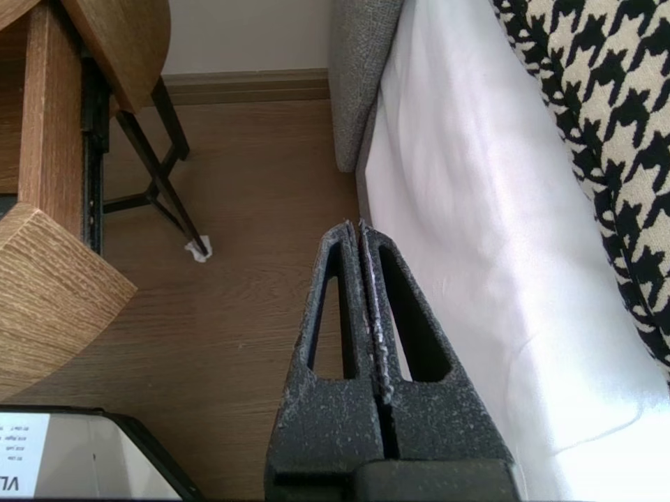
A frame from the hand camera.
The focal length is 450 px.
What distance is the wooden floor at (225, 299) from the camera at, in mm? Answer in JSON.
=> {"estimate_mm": 847}
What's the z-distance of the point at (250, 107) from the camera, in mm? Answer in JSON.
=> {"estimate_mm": 1020}
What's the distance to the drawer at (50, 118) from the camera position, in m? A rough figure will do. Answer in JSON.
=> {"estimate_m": 0.22}
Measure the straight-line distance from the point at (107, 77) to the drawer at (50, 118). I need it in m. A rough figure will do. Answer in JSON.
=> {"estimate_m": 0.07}
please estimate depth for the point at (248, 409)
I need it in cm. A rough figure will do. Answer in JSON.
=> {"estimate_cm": 79}
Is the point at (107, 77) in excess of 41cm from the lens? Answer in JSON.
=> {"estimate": false}
